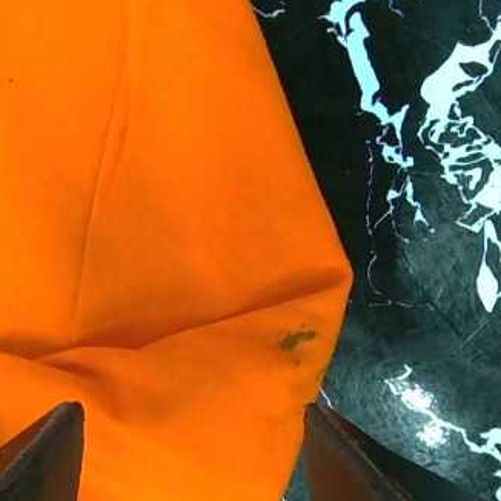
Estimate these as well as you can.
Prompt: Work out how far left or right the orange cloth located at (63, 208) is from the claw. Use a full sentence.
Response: With respect to the gripper tips, the lateral displacement of the orange cloth is 4.7 cm left.

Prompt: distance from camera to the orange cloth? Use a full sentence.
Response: The range from the camera to the orange cloth is 22.0 cm.

